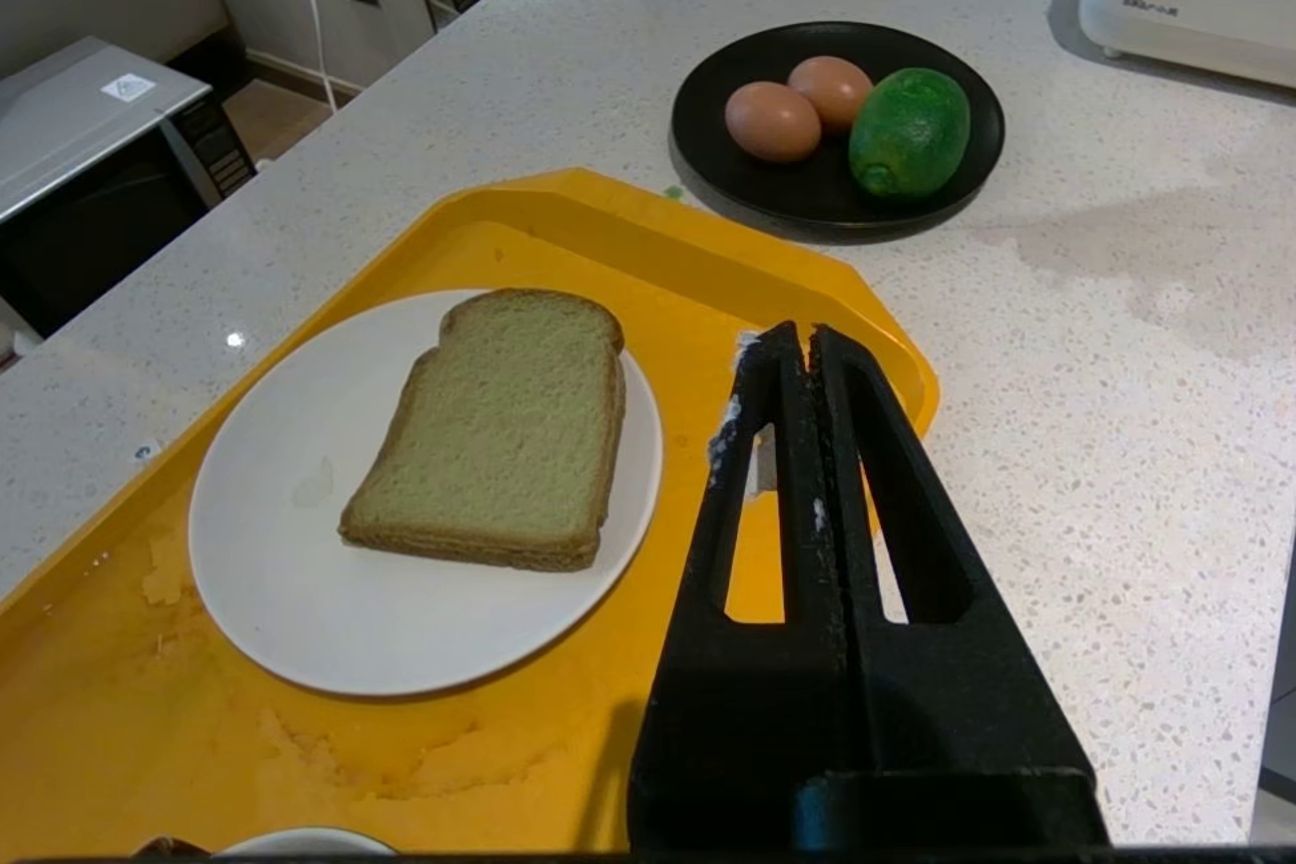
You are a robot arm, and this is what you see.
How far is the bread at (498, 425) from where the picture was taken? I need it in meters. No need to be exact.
0.39 m
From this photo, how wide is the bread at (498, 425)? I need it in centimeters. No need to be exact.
10 cm
